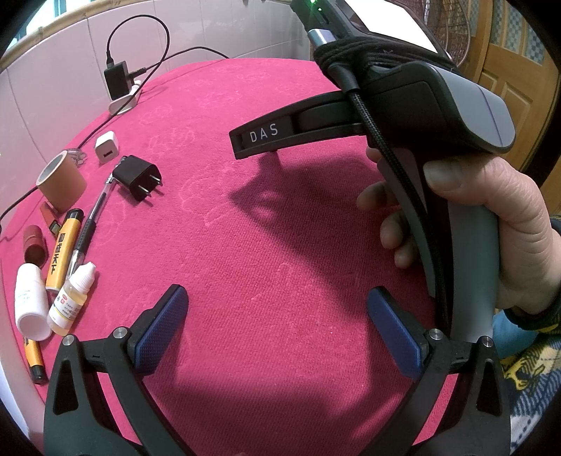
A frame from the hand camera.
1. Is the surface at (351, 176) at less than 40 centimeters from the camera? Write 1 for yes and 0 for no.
1
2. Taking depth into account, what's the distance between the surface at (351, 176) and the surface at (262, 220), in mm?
83 millimeters
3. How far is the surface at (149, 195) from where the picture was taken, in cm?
15.2 centimeters
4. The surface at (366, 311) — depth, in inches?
4.3 inches
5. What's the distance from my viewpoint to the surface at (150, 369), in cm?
6.1 centimeters
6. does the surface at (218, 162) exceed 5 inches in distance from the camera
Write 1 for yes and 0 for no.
1
